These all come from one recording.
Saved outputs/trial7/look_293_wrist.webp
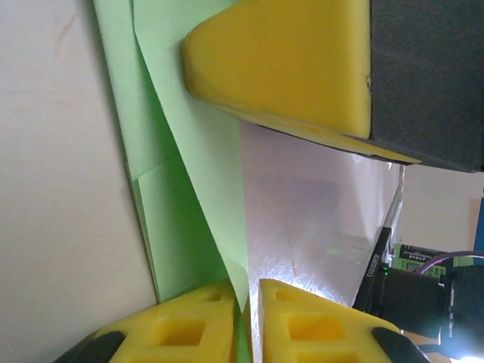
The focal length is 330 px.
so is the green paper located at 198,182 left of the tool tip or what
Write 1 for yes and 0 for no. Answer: 1
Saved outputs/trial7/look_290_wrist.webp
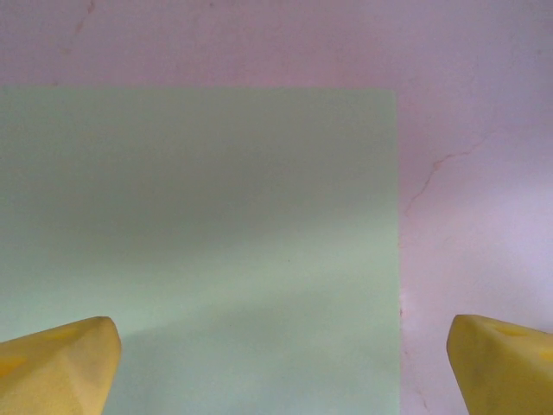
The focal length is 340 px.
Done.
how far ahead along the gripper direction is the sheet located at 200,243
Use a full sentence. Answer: The approach depth from the fingertips to the sheet located at 200,243 is about 5.2 cm.
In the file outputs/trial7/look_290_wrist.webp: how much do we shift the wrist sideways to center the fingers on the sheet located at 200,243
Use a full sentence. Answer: Lining my fingers up with the sheet located at 200,243 takes a sideways move of 3.4 cm to the left.
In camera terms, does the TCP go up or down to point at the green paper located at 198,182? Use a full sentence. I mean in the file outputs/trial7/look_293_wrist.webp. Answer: To be aimed dead at the green paper located at 198,182, I should move in my camera view up.
